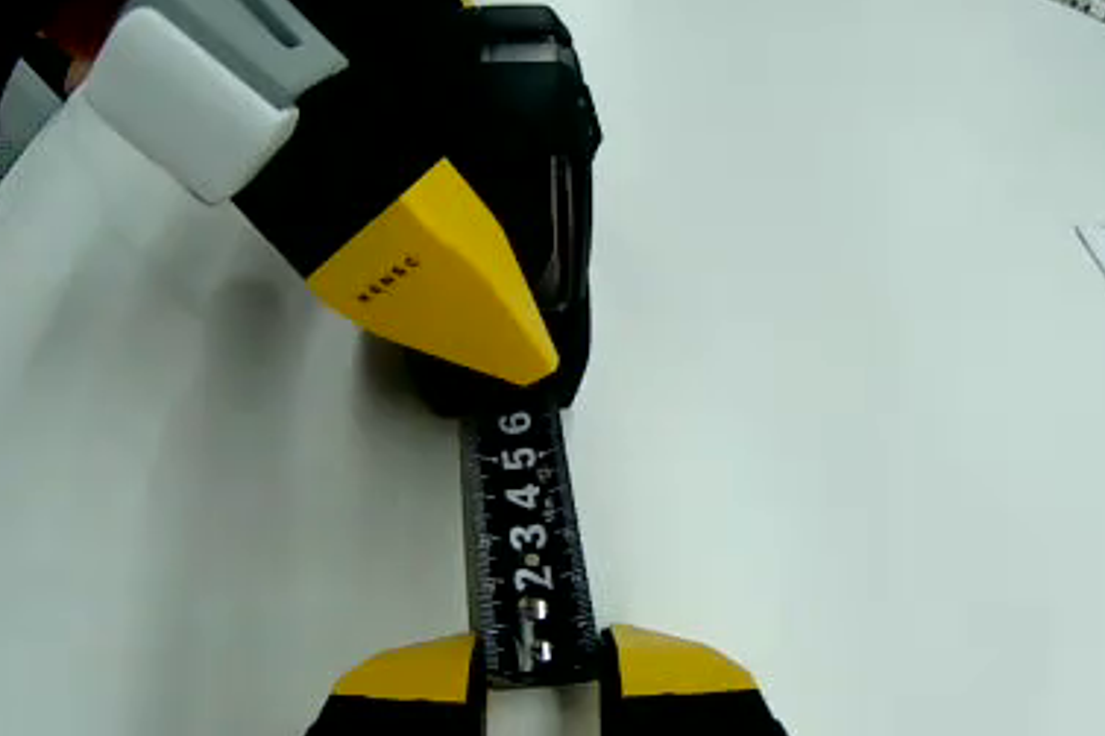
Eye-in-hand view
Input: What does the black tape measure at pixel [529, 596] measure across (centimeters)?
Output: 2.3 cm
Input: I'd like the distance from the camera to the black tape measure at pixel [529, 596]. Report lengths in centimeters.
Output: Close to 11.5 cm.
